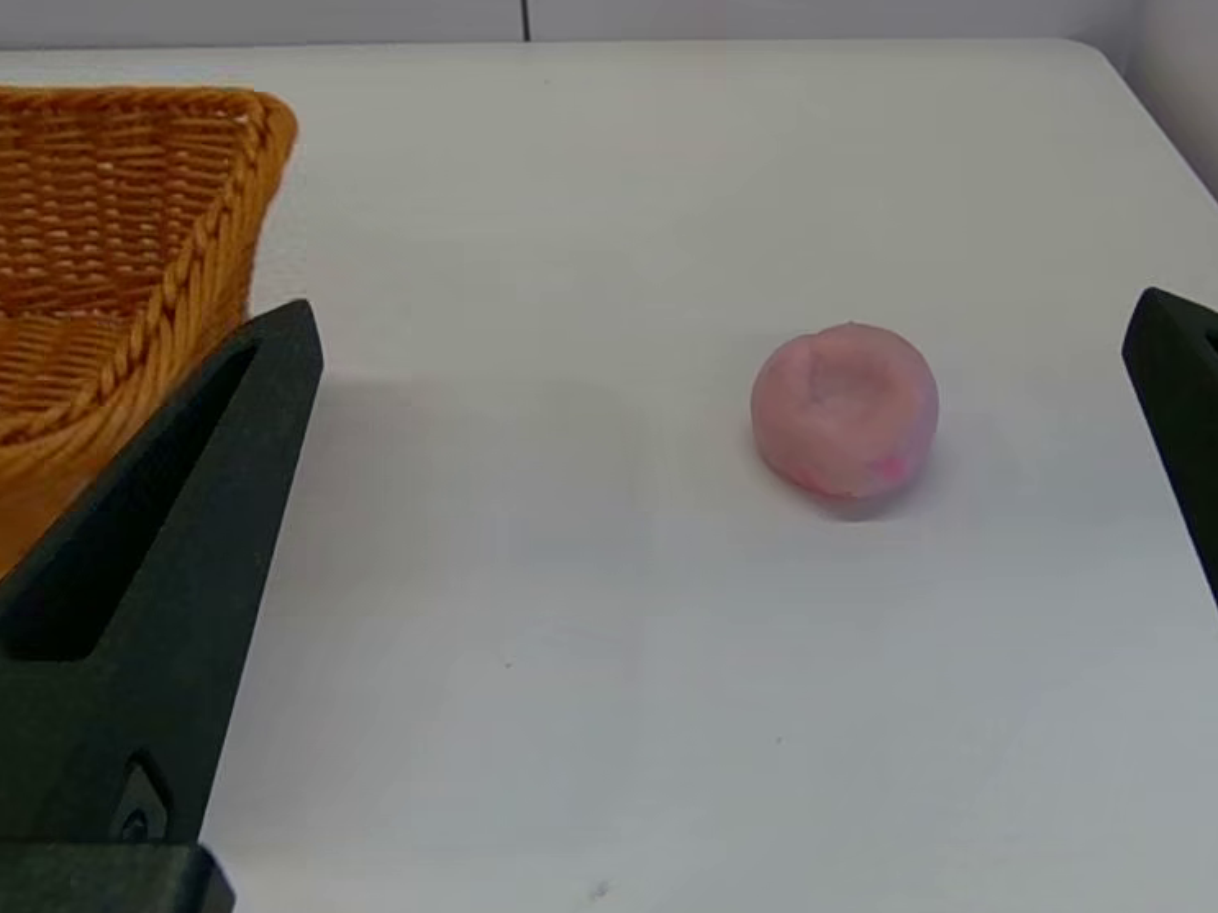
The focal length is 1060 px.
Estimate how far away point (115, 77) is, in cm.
63.8
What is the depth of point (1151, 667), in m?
0.289
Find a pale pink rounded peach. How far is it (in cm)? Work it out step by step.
Position in the image: (843, 389)
Edges: (751, 411), (938, 411)
Span in pixels = 938 - 751 = 187 px
Real span ≈ 5.9 cm
Distance = focal length * real span / span in pixels = 1060 * 5.9 / 187 = 33.4 cm
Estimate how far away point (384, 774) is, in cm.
27.2
